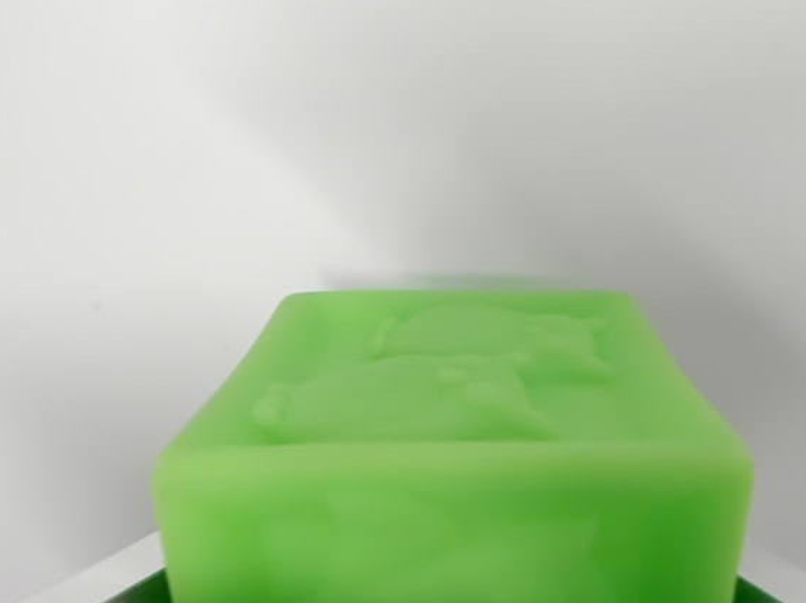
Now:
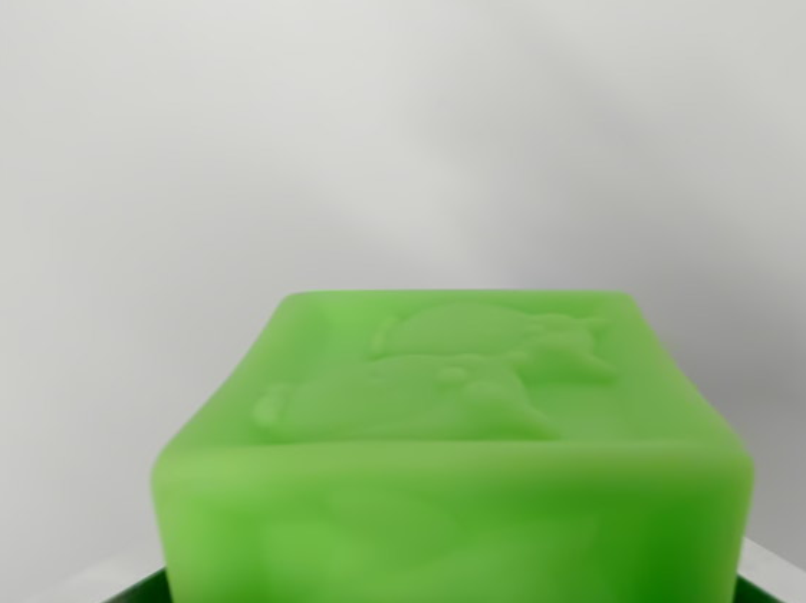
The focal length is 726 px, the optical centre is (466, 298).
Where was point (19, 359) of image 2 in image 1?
out of view
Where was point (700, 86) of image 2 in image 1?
out of view
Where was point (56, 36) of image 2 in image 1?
out of view
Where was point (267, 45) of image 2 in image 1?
out of view
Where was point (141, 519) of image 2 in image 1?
out of view
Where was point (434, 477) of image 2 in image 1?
moved
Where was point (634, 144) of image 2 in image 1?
out of view
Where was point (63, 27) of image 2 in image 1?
out of view
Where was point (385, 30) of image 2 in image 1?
out of view
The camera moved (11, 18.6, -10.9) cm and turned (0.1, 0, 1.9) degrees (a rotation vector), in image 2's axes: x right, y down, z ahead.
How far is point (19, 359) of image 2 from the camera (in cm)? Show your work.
In image 1: out of view, so can't triangulate
Estimated depth ≈ 29.6 cm
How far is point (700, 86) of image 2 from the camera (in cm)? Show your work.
In image 1: out of view, so can't triangulate
Estimated depth ≈ 27.1 cm
